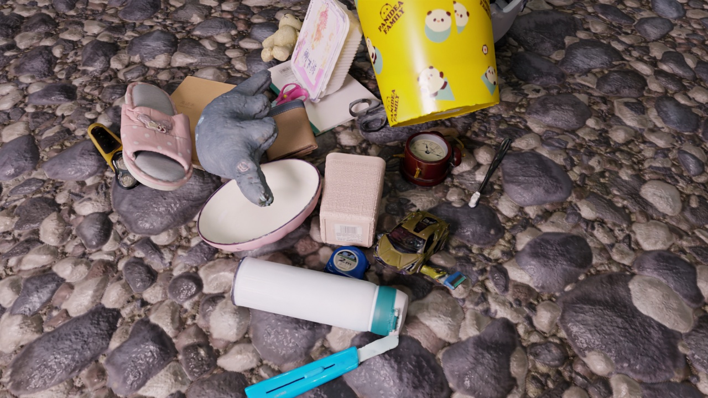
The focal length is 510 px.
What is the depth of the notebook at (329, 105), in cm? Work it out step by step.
Edges: (287, 61), (345, 123)
Real size across the line of sight ≈ 16.3 cm
Apparent size = √((345 − 287)² + (123 − 61)²) = 85 px
Distance from the camera = focal length × real size ÷ apparent size = 510 × 16.3 ÷ 85 = 97.8 cm
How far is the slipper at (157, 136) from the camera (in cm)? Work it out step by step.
Edges: (154, 85), (158, 190)
Real size across the line of sight ≈ 16.9 cm
Apparent size = √((158 − 154)² + (190 − 85)²) = 105 px
Distance from the camera = focal length × real size ÷ apparent size = 510 × 16.9 ÷ 105 = 82.1 cm
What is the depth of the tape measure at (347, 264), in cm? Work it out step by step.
Edges: (330, 257), (369, 266)
Real size across the line of sight ≈ 5.7 cm
Apparent size = √((369 − 330)² + (266 − 257)²) = 40 px
Distance from the camera = focal length × real size ÷ apparent size = 510 × 5.7 ÷ 40 = 72.7 cm
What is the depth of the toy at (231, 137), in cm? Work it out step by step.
Edges: (260, 70), (260, 206)
Real size across the line of sight ≈ 21.6 cm
Apparent size = 206 − 70 = 136 px
Distance from the camera = focal length × real size ÷ apparent size = 510 × 21.6 ÷ 136 = 81.0 cm
